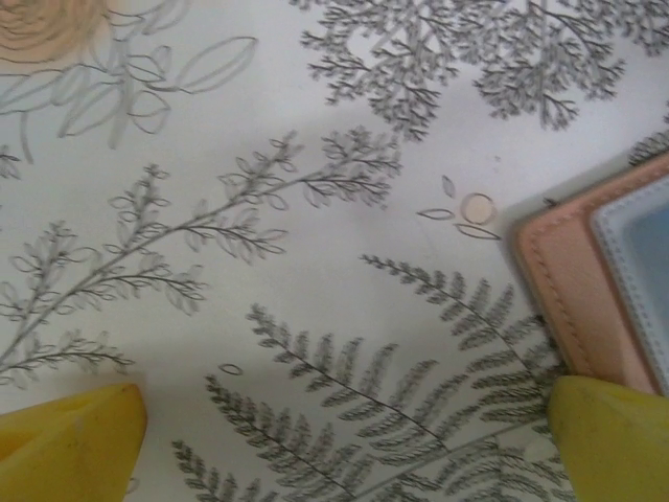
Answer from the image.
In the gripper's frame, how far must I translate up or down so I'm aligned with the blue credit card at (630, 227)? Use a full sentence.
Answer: The up/down move of the end effector in its own frame that lines it up with the blue credit card at (630, 227) is 3.9 cm up.
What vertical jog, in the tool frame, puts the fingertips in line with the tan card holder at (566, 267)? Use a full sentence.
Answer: The gripper's vertical error to the tan card holder at (566, 267), expressed in its own frame, is 3.0 cm up.
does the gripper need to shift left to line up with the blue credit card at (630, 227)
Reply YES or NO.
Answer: NO
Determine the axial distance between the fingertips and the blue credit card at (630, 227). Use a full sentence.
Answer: Along where the gripper points, the separation between its tips and the blue credit card at (630, 227) is 1 centimeter.
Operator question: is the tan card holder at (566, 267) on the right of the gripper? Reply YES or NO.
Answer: YES
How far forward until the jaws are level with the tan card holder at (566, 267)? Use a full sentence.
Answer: The axial distance from the jaws to the tan card holder at (566, 267) is 1 centimeter.
